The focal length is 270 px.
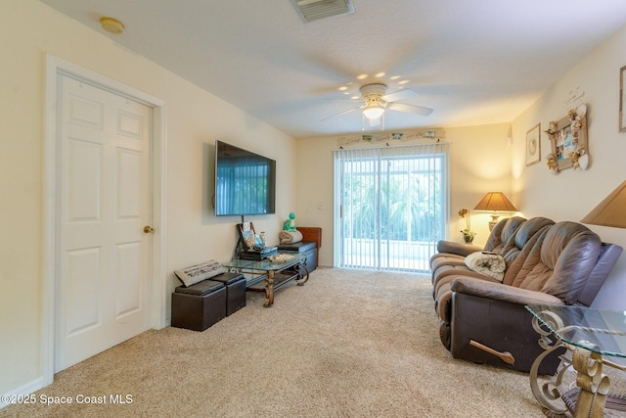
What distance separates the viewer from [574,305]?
67.4 inches

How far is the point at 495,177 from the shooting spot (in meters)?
4.14

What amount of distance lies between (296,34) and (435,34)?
3.34ft

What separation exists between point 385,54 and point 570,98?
5.85 ft

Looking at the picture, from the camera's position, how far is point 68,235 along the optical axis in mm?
1887

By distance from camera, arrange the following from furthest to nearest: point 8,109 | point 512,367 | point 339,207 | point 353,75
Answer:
point 339,207 → point 353,75 → point 512,367 → point 8,109

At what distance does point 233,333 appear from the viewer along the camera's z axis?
2.38 meters

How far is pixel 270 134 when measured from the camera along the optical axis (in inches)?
170

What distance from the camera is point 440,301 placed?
2059 mm

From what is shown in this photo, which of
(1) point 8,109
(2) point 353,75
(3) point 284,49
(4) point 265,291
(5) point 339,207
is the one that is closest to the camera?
(1) point 8,109

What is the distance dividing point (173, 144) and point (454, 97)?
123 inches

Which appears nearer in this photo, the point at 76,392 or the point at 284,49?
the point at 76,392

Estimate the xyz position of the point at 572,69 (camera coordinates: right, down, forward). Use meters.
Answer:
(2.35, -1.26, 2.44)

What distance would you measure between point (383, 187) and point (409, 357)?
3.07 meters

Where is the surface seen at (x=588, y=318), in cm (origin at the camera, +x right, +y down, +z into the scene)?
(150, 60, 147)

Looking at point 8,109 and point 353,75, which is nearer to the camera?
point 8,109

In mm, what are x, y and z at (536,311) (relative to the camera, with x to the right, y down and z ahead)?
(1234, 567, 1489)

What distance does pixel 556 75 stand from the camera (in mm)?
2594

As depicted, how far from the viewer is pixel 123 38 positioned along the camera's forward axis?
2057 mm

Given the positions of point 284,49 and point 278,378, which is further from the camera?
point 284,49

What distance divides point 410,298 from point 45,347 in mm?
3306

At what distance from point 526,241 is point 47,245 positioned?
3.75m

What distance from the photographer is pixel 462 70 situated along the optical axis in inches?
99.0
